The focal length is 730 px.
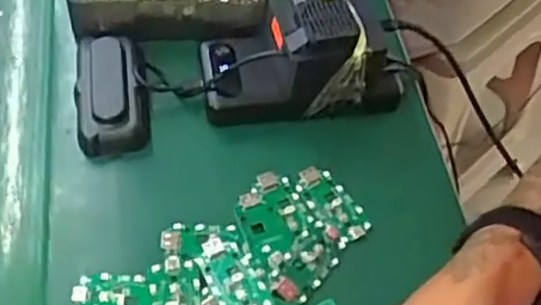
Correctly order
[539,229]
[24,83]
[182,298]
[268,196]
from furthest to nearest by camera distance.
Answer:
[24,83] → [268,196] → [182,298] → [539,229]

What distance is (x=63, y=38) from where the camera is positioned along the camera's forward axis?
0.614 metres

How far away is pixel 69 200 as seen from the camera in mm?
524

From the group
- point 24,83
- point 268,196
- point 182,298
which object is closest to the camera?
point 182,298

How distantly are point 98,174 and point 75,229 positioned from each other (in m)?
0.043

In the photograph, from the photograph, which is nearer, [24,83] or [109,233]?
[109,233]

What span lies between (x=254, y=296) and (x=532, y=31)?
2.546 ft

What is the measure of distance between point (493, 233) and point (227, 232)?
0.187 meters

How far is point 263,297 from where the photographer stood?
0.469 meters

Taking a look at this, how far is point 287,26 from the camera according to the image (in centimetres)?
53.8

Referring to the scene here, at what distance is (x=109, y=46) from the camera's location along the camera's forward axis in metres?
0.573

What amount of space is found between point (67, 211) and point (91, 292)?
0.251 ft

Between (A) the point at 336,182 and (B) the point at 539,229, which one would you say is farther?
(A) the point at 336,182

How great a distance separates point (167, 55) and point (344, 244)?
0.738 ft

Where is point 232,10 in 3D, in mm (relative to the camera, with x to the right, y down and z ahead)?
(-31, -116, 592)

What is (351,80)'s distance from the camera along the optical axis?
0.541 m

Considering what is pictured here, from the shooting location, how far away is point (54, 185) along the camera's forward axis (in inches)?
20.68

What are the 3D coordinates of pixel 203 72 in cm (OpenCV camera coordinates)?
(-5.2, -6.2, 56.4)

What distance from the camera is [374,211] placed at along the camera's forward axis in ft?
1.733

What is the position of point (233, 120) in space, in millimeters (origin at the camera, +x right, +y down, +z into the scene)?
(-29, -25, 562)

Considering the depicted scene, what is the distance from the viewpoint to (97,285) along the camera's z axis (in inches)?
18.74

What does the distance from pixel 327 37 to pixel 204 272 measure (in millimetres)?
185

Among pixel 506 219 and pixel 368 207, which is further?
pixel 368 207
